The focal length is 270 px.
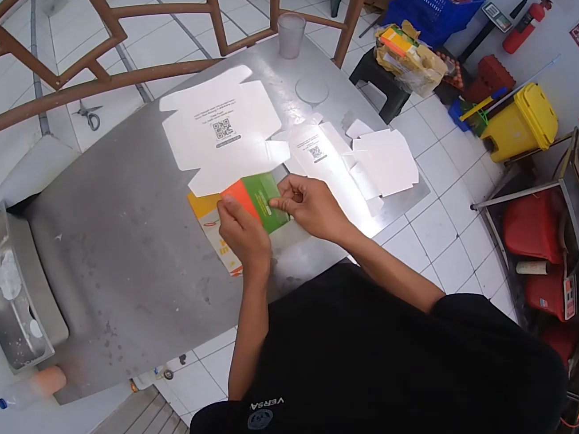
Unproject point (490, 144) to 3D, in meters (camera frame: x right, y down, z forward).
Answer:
(1.633, -0.569, 1.684)

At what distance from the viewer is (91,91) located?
1.812 feet

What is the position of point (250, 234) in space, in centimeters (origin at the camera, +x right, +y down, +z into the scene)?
(-5.9, 2.7, 41.1)

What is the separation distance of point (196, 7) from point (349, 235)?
686 millimetres

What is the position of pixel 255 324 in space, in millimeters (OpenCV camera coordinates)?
(-51, 175, 416)

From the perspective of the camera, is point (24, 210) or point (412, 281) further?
point (24, 210)

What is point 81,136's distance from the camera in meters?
0.696

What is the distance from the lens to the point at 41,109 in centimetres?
46.7

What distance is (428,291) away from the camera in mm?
375

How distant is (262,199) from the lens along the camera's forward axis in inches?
17.06

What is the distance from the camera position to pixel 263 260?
0.420 meters

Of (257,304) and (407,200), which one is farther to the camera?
(407,200)

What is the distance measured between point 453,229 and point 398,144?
1.229 metres

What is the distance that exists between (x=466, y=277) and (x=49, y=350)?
2.209 meters

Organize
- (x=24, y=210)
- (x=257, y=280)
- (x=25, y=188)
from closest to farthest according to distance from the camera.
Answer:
(x=257, y=280) < (x=25, y=188) < (x=24, y=210)

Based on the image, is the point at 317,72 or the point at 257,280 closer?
the point at 257,280

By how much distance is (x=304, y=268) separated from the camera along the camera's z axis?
690 millimetres

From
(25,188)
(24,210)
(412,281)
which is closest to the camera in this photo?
(412,281)

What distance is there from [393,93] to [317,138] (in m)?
0.800

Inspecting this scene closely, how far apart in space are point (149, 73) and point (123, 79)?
8.2 centimetres

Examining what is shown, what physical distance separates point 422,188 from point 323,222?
0.505 metres

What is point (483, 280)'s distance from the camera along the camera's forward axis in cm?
159.8

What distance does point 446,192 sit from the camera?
1.635 m
